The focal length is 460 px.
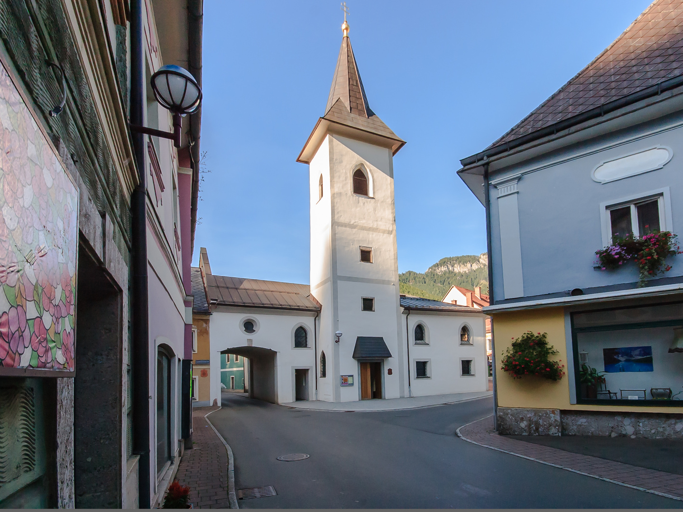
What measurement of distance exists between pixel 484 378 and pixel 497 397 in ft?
61.5

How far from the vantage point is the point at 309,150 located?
28406 millimetres

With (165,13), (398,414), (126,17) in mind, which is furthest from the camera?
(398,414)

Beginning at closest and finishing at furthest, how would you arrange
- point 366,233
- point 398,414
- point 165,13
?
point 165,13 < point 398,414 < point 366,233

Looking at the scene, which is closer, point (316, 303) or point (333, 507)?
point (333, 507)

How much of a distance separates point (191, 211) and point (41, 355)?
41.7ft

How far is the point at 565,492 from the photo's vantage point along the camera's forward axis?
6434 mm

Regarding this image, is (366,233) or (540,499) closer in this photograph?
(540,499)

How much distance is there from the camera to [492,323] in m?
11.8

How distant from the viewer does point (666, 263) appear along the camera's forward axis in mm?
9414

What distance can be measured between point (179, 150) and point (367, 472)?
9.61m

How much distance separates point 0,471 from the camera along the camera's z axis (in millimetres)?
1922

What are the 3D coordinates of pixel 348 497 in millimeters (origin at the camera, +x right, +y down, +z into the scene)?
(99, 3472, 6555)

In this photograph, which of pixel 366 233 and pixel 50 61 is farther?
pixel 366 233

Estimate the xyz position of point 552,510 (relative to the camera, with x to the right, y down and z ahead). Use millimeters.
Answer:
(2574, 3100, 5559)

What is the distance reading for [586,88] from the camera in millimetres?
11984

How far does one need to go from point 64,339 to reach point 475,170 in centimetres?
1231

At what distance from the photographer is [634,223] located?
399 inches

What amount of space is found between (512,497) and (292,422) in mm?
10618

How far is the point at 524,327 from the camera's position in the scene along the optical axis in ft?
37.0

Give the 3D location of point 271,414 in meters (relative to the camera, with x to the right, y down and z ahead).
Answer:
(-2.84, 6.44, 18.52)

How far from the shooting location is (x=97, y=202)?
3.07 metres

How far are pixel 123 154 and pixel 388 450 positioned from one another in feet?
27.9
